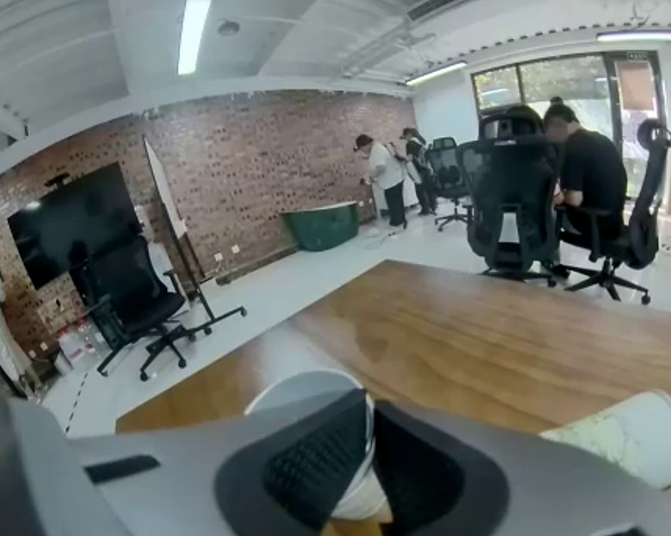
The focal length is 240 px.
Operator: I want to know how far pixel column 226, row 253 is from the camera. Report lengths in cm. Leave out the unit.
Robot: 318
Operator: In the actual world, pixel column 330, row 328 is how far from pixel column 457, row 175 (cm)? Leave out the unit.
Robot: 321
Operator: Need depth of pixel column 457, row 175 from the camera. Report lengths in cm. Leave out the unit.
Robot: 278
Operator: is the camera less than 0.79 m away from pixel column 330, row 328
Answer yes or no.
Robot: Yes.
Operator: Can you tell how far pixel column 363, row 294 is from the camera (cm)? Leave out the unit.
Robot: 43
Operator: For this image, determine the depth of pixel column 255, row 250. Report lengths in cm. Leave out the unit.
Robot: 339
